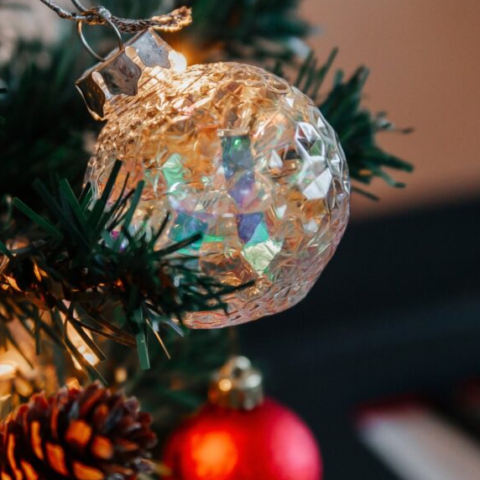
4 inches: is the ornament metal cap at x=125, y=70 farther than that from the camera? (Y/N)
Y.
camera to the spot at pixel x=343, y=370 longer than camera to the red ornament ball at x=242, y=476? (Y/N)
Y.
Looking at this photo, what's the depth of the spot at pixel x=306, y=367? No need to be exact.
25 inches.
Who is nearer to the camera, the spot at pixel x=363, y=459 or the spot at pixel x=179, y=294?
The spot at pixel x=179, y=294.
